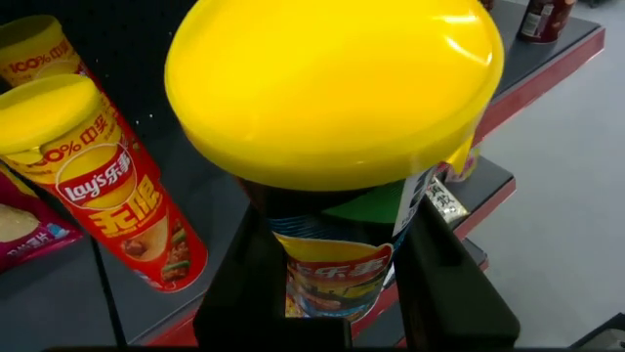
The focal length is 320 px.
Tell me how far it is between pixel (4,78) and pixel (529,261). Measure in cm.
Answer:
153.7
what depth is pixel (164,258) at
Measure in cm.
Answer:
27.7
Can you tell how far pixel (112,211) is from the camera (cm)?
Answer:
22.1
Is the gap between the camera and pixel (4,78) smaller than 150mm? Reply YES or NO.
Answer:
NO
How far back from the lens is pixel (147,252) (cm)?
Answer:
26.3
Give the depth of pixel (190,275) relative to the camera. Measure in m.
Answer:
0.315
